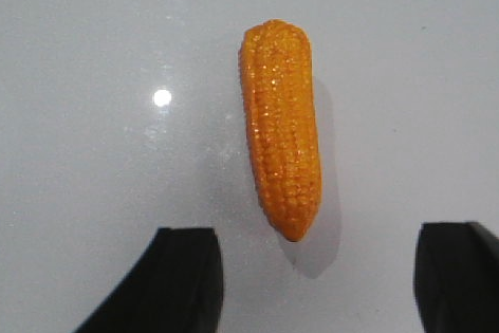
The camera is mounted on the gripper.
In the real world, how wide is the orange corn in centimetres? approx. 4.1 centimetres
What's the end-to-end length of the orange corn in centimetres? approx. 13.4 centimetres
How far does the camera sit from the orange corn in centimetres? approx. 29.2 centimetres
